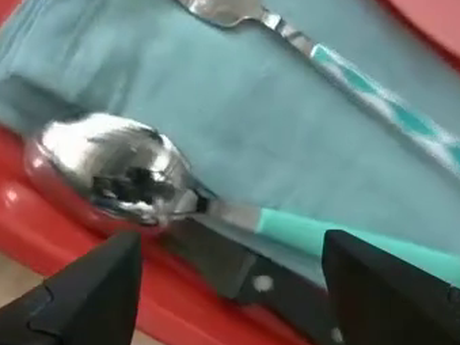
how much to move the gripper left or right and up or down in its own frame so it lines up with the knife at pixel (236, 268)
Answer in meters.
Move 0.004 meters right and 0.034 meters down.
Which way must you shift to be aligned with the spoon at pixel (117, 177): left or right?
left
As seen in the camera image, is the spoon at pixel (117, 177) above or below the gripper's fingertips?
The spoon at pixel (117, 177) appears above the gripper's fingertips in the camera image.
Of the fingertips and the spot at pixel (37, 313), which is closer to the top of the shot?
The fingertips are closer to the top edge than the spot at pixel (37, 313).
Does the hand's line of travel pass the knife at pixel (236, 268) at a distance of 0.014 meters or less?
no
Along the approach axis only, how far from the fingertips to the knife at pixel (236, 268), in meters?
That'd be 0.048 meters.
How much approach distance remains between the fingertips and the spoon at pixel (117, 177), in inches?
Something like 1.7 inches.
